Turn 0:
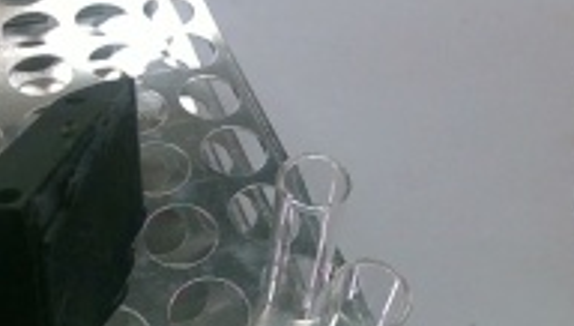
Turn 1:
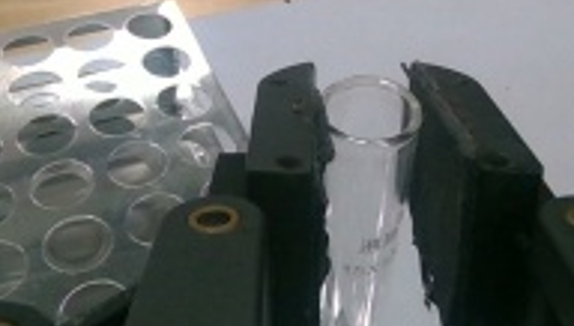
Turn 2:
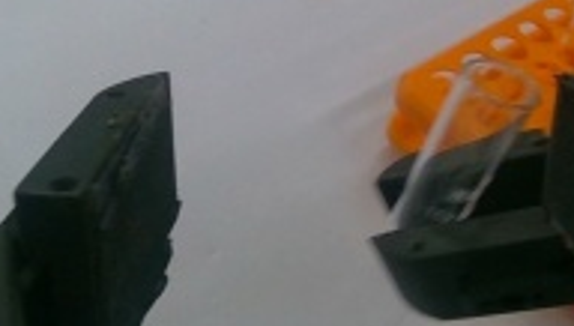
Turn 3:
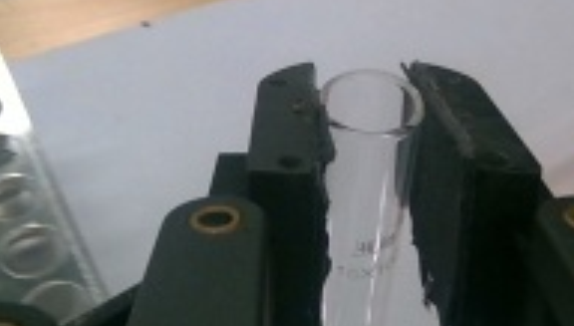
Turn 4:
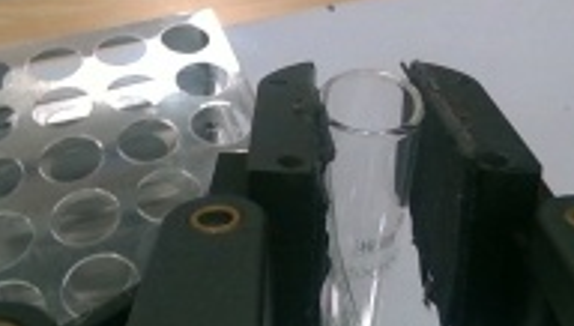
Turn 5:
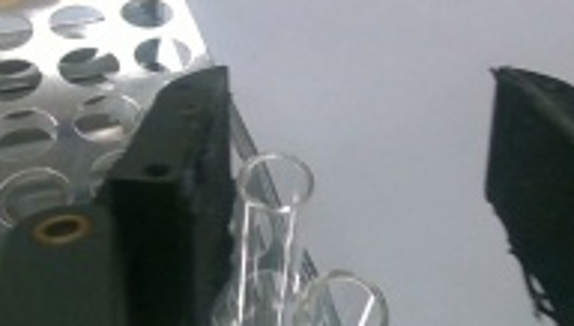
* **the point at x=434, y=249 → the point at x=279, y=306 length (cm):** 13.1
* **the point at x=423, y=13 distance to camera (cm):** 37.0
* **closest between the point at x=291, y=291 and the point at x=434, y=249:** point at x=291, y=291
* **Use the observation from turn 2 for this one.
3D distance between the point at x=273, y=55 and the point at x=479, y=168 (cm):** 22.3
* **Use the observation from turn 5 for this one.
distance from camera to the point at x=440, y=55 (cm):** 34.8
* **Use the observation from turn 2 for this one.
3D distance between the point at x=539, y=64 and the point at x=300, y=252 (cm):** 13.9
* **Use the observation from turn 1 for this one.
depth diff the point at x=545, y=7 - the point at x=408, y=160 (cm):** 32.0
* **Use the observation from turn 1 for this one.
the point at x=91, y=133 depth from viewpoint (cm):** 21.6
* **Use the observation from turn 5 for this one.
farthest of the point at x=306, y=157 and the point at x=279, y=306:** point at x=306, y=157
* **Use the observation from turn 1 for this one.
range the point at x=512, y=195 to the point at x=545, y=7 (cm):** 38.3
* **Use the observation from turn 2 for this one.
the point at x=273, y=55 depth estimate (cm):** 34.9
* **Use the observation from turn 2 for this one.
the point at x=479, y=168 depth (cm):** 14.0
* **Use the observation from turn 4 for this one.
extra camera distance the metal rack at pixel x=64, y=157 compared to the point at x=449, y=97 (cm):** 10.2
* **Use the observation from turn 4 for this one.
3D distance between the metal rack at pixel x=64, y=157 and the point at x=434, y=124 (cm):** 13.8
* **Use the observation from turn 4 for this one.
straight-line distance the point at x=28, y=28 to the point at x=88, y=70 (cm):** 19.2
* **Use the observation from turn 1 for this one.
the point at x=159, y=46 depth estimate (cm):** 25.0
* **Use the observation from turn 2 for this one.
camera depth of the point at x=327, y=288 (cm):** 26.0
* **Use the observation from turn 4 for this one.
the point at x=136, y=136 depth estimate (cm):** 20.5
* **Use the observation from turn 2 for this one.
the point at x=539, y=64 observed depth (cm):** 29.3
